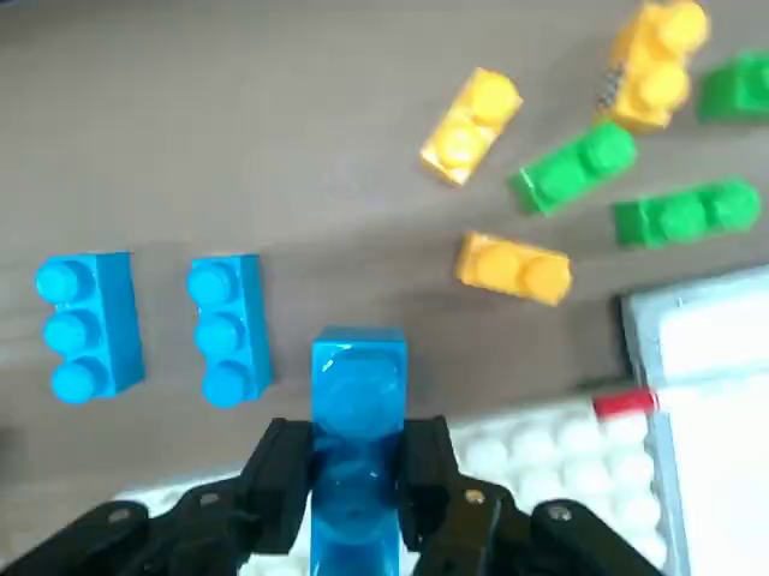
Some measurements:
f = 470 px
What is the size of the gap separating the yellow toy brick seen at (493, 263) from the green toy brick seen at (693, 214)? Around 5.3 centimeters.
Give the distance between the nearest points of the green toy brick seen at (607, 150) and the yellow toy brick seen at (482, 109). Around 2.4 centimeters.
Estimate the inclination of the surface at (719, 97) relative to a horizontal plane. Around 88 deg.
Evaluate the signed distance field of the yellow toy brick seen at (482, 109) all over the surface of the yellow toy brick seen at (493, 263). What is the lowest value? Around 3.0 centimeters.
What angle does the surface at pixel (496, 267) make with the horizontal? Around 10 deg.
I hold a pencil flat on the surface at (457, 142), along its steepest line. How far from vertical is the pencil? Around 86 deg.
